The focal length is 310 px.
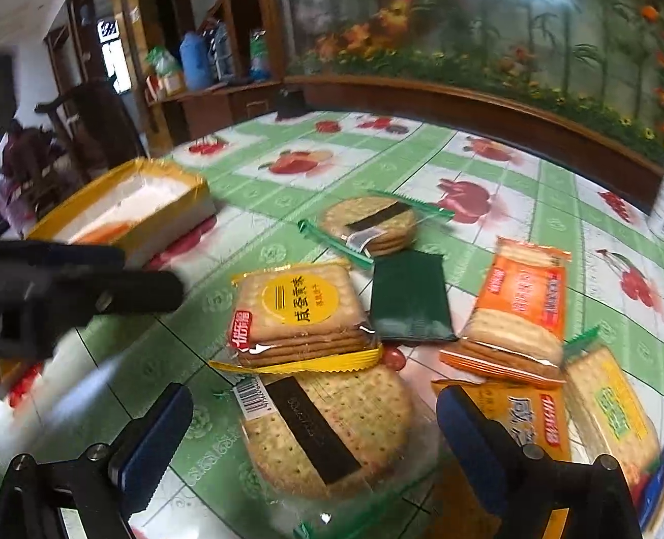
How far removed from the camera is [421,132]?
45.4 centimetres

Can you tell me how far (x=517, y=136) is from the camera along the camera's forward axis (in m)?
0.900

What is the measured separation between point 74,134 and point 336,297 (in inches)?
178.59

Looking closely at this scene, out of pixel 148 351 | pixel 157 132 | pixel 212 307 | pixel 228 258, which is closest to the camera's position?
pixel 148 351

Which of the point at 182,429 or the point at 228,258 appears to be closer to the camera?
the point at 182,429

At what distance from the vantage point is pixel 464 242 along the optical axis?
24.2 centimetres

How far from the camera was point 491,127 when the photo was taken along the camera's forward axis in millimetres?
938

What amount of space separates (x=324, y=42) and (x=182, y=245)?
4.256 ft

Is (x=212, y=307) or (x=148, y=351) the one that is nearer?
(x=148, y=351)

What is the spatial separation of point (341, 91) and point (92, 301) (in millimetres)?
1335

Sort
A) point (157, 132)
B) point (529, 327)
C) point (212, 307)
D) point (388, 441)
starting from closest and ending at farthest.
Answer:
point (388, 441)
point (529, 327)
point (212, 307)
point (157, 132)

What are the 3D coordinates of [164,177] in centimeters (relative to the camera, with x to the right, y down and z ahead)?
(-20.0, -11.7, 33.1)

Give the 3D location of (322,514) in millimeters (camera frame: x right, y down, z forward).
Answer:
(-2, 79, 79)

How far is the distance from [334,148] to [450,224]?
0.721ft

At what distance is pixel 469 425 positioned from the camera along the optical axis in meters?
0.081

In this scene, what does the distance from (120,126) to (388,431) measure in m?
1.322

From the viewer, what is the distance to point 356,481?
0.088 metres

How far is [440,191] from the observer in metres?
0.307

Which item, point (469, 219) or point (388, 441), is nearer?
point (388, 441)

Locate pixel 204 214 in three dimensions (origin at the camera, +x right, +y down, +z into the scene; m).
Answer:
(-0.123, -0.056, 0.283)

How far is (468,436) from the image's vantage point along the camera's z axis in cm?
8.1

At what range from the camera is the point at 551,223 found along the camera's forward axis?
26.3cm

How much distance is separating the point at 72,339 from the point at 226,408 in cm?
15.9
